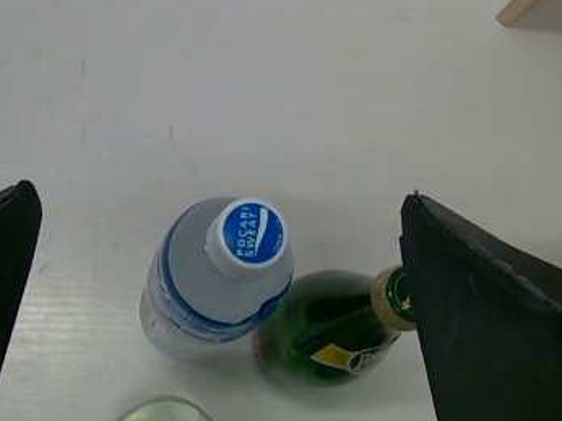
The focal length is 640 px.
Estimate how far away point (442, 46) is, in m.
0.580
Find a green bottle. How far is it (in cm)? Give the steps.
Position in the image: (337, 321)
Opposite edges: (330, 270), (336, 384)
Size in the image = √((336 - 330)² + (384 - 270)²) = 114 px
Real size ≈ 6.3 cm
Distance from the camera = focal length · real size / size in the image = 640 · 6.3 / 114 = 35.4 cm
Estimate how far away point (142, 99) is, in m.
0.492
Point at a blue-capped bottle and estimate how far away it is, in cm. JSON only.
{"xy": [221, 267], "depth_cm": 25.4}
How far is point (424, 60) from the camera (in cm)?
56.8
